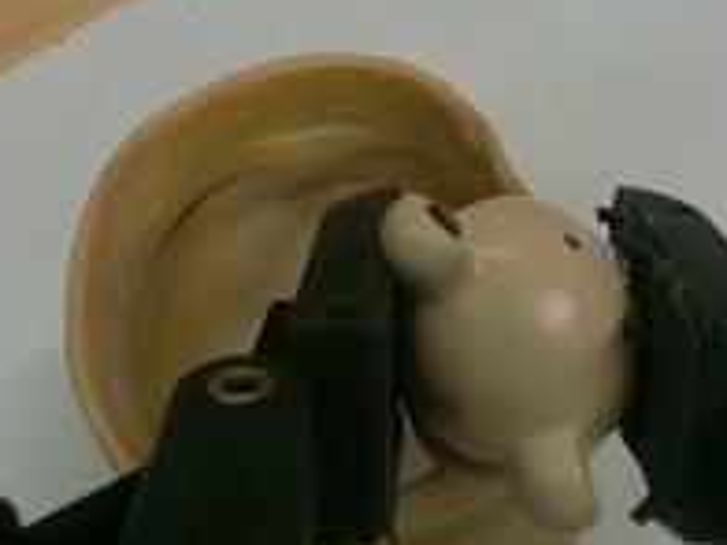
By how much does the camera's distance to the surface at (x=209, y=31) exceed its distance to the holder @ (x=216, y=231), in millimetres? Digits only. 115
Would you say the surface at (x=506, y=24) sits under 100 millimeters away from the camera? True or false? false
Of the surface at (x=343, y=113) and the surface at (x=673, y=324), which is a longer way from the camera? surface at (x=343, y=113)
